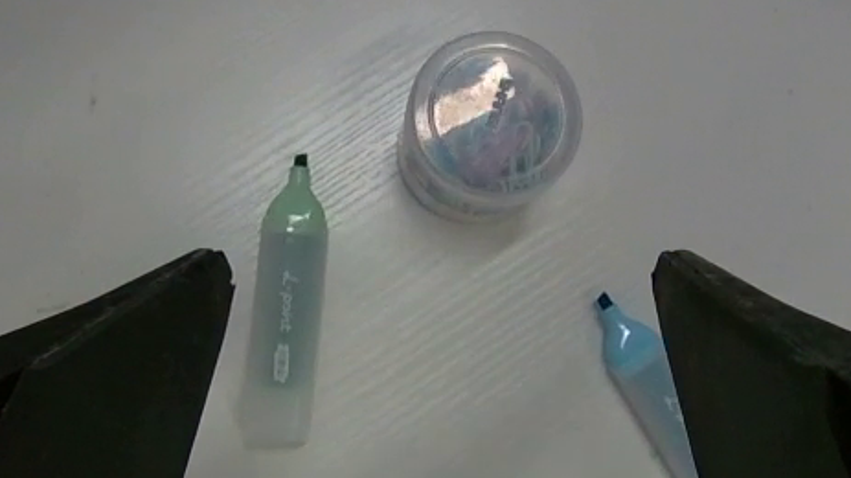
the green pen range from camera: 25.3 centimetres
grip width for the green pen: 2.3 centimetres
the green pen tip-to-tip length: 10.2 centimetres
